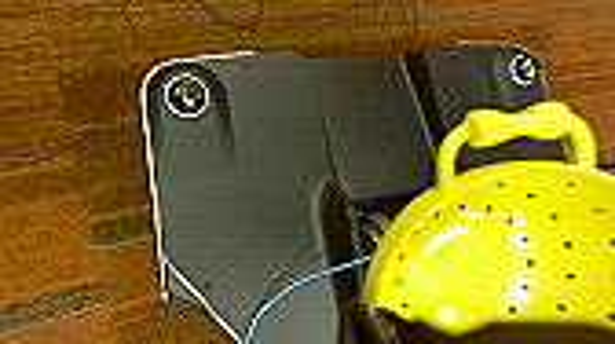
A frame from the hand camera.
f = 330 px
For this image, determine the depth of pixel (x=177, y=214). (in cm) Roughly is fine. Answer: about 40 cm
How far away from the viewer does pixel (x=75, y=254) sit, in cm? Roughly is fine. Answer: about 60 cm
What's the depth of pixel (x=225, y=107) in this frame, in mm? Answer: about 430 mm
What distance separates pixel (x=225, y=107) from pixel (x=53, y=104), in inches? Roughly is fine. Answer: about 16 in
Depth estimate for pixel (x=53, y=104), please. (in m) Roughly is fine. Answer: about 0.62 m
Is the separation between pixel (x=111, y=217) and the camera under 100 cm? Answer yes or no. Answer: yes
